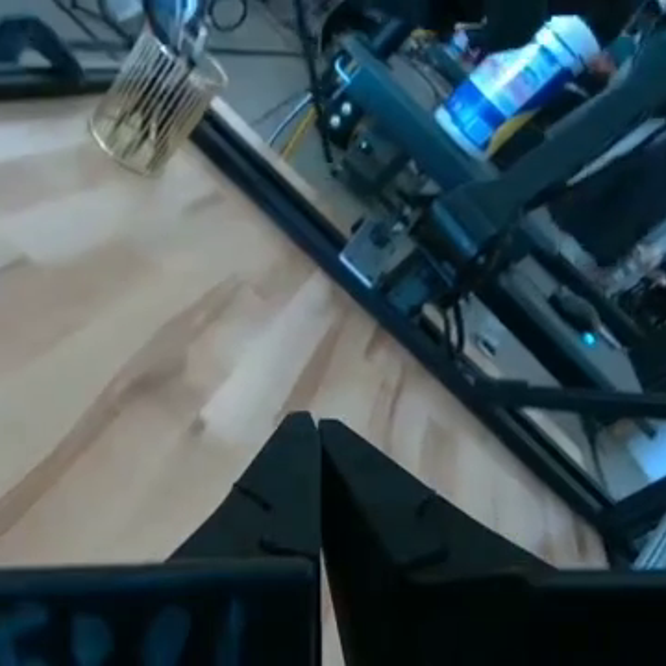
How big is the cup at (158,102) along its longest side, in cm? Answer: 11.1 centimetres.
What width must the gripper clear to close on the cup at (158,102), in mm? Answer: 73 millimetres.
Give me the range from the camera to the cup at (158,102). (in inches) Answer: 19.5 inches.
